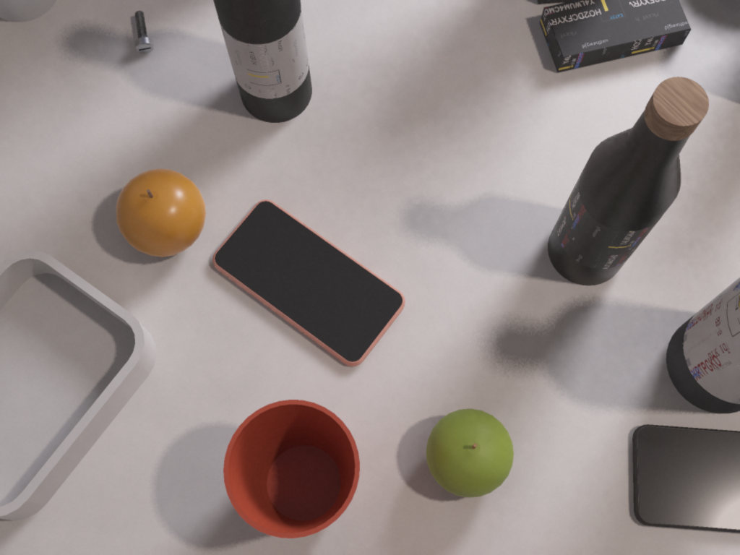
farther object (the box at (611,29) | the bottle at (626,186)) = box
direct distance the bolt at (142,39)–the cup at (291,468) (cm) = 37.6
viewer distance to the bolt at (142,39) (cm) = 74.7
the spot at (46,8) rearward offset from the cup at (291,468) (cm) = 12.4
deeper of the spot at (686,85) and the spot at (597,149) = spot at (597,149)
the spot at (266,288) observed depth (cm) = 68.4
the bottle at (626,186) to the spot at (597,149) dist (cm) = 3.7
